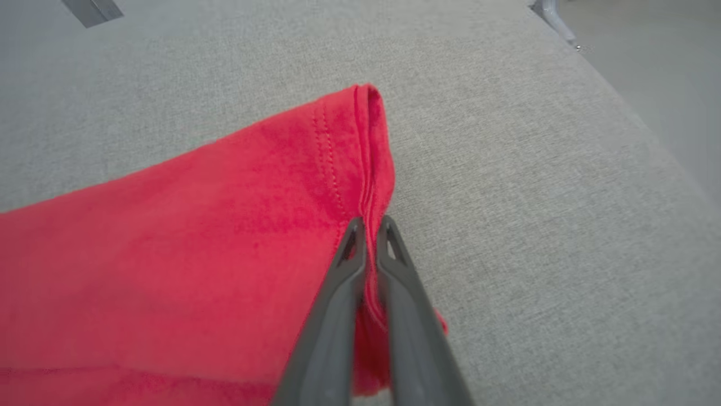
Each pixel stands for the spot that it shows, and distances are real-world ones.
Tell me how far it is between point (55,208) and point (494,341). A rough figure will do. approximately 236 mm
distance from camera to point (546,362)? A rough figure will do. approximately 123 mm
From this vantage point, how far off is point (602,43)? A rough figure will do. approximately 757 mm
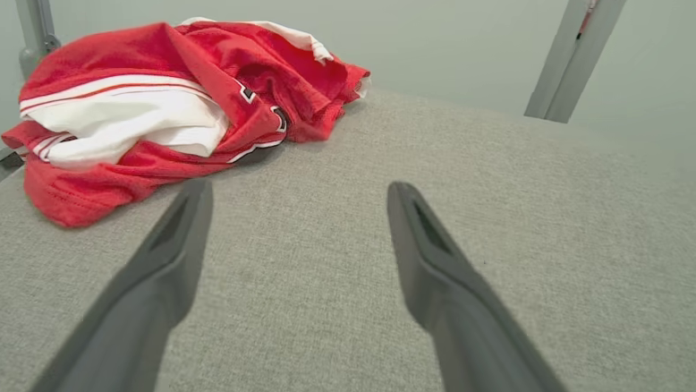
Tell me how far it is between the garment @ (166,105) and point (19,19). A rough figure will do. approximately 705 mm
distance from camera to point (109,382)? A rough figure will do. approximately 59 mm
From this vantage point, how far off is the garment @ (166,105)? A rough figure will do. approximately 284 mm
